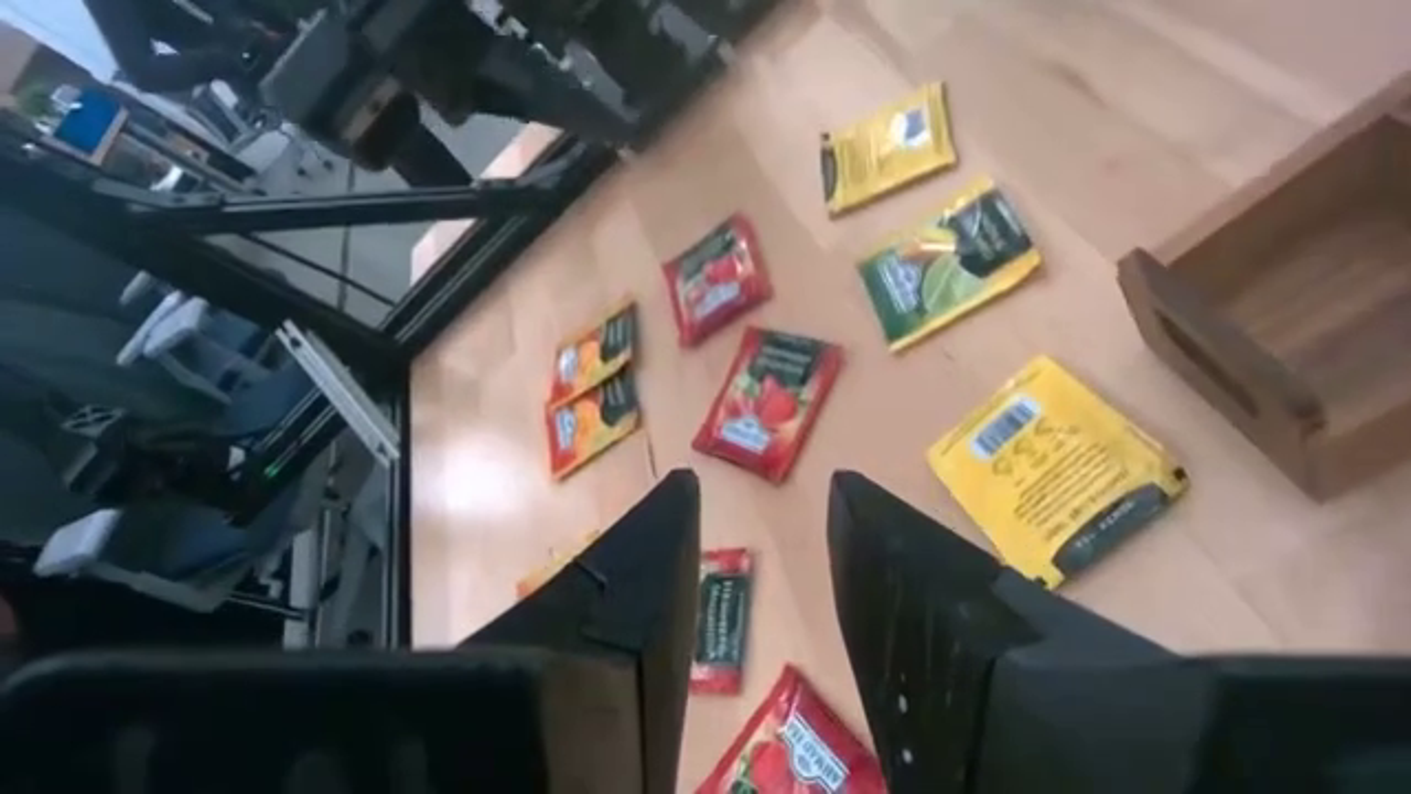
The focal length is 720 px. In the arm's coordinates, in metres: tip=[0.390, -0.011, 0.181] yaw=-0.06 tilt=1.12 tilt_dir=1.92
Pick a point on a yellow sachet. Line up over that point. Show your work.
Yellow sachet: pixel (1061, 477)
Where the gripper would land: (1101, 713)
Offset right in the image: about 0.011 m (measured parallel to the ground, though from here the point appears left of the landing spot)
Offset up in the image: about 0.077 m
Image right, in the arm's axes = (cos(yaw), sin(yaw)) = (cos(-0.06), sin(-0.06)) = (0.998, -0.060)
Image up, in the arm's axes = (-sin(yaw), cos(yaw)) = (0.060, 0.998)
Move = offset right * image right + offset up * image up = 0.011 * (0.998, -0.060) + 0.077 * (0.060, 0.998) = (0.016, 0.076) m
New position = tip + move = (0.390, -0.011) + (0.016, 0.076) = (0.406, 0.065) m
Length of the move = sqrt(0.016^2 + 0.076^2) = 0.078 m
Lined up to begin with (within 0.02 m)? 0.078 >= 0.02, so no
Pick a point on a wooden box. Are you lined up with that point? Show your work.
Wooden box: pixel (1271, 294)
Where the gripper would land: (1101, 713)
Offset right in the image: about 0.093 m
Offset up in the image: about 0.119 m
Image right, in the arm's axes = (cos(yaw), sin(yaw)) = (cos(-0.06), sin(-0.06)) = (0.998, -0.060)
Image up, in the arm's axes = (-sin(yaw), cos(yaw)) = (0.060, 0.998)
Move = offset right * image right + offset up * image up = 0.093 * (0.998, -0.060) + 0.119 * (0.060, 0.998) = (0.100, 0.113) m
New position = tip + move = (0.390, -0.011) + (0.100, 0.113) = (0.490, 0.102) m
Length of the move = sqrt(0.100^2 + 0.113^2) = 0.151 m
Lined up (within 0.02 m)? 0.151 >= 0.02, so no
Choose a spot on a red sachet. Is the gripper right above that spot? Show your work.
Red sachet: pixel (752, 433)
Where the gripper would land: (1101, 713)
Offset right in the image: about -0.121 m
Offset up in the image: about 0.146 m
Image right, in the arm's axes = (cos(yaw), sin(yaw)) = (cos(-0.06), sin(-0.06)) = (0.998, -0.060)
Image up, in the arm's axes = (-sin(yaw), cos(yaw)) = (0.060, 0.998)
Move = offset right * image right + offset up * image up = -0.121 * (0.998, -0.060) + 0.146 * (0.060, 0.998) = (-0.112, 0.153) m
New position = tip + move = (0.390, -0.011) + (-0.112, 0.153) = (0.278, 0.142) m
Length of the move = sqrt((-0.112)^2 + 0.153^2) = 0.190 m
Lined up (within 0.02 m)? 0.190 >= 0.02, so no
